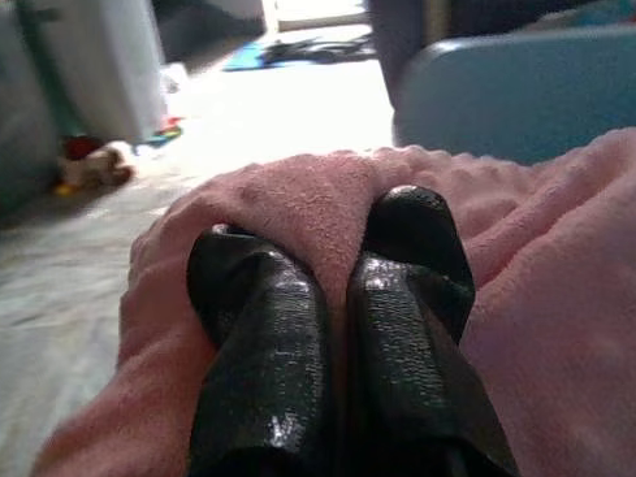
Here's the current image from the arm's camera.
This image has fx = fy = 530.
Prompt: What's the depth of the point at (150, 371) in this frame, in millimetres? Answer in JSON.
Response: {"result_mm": 96}

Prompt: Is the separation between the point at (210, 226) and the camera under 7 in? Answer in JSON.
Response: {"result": true}

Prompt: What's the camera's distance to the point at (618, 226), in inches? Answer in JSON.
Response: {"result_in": 4.3}

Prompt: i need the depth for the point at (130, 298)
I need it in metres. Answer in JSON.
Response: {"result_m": 0.113}

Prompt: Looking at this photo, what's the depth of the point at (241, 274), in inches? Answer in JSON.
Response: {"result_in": 3.4}

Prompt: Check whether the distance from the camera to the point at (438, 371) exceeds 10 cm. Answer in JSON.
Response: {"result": false}

